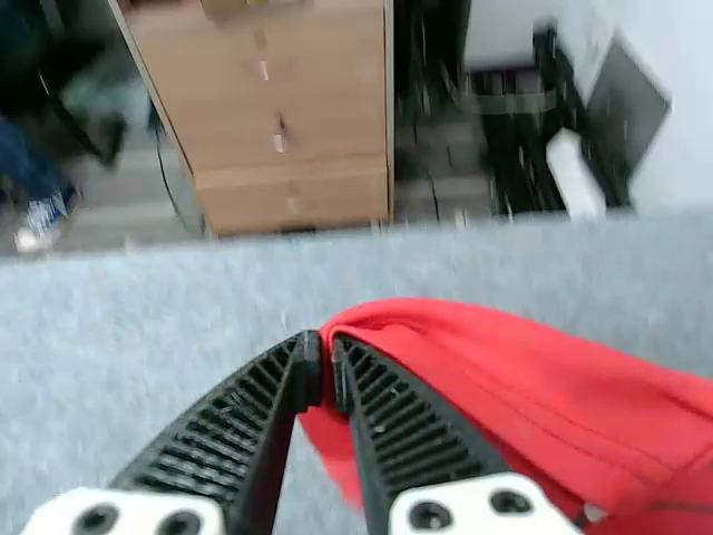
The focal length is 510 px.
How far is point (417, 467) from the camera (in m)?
0.085
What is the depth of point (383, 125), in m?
1.145
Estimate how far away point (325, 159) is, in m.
1.227
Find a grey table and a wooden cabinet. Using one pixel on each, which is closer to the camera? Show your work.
Grey table: pixel (135, 336), depth ~ 47.0 cm
Wooden cabinet: pixel (280, 100), depth ~ 110.2 cm
Comparison: 47.0 < 110.2
Answer: grey table
